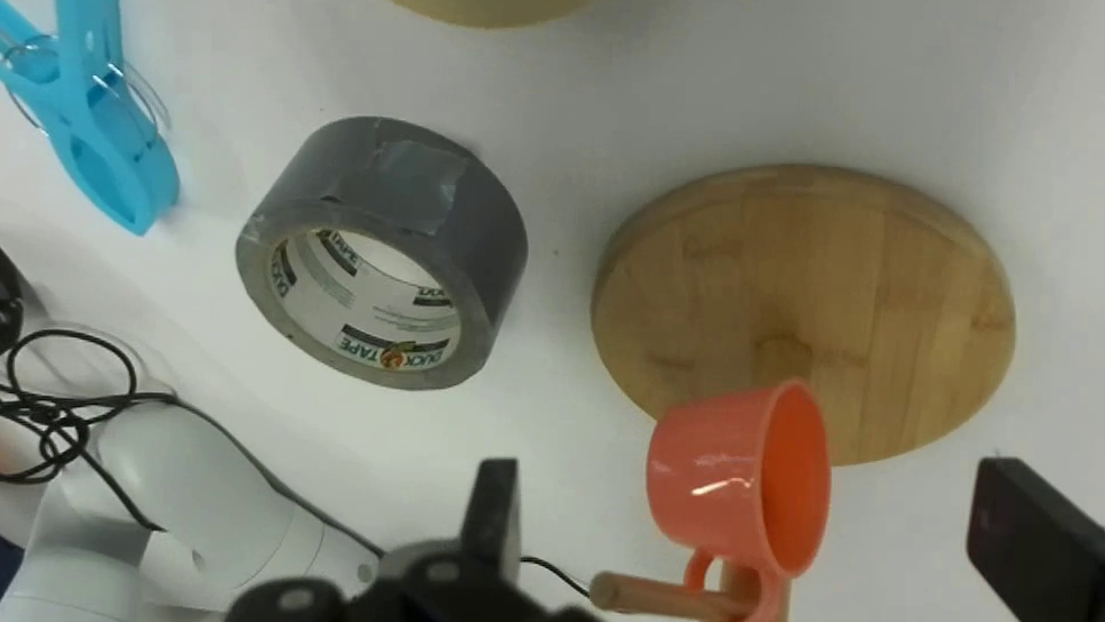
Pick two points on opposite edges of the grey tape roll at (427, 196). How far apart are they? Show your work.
True size ≈ 9.3 cm
Opposite edges: (268, 192), (506, 311)
Size in pixels = √((506 - 268)² + (311 - 192)²) = 266 px
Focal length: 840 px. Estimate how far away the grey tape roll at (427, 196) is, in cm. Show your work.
Distance = focal length · true size / size in pixels = 840 · 9.3 / 266 = 29.4 cm
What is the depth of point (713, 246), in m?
0.290
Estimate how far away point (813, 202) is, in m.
0.269
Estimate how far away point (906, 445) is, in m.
0.343
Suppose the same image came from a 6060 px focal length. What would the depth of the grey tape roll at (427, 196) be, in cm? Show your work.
Distance = focal length · true size / size in pixels = 6060 · 9.3 / 266 = 211.9 cm
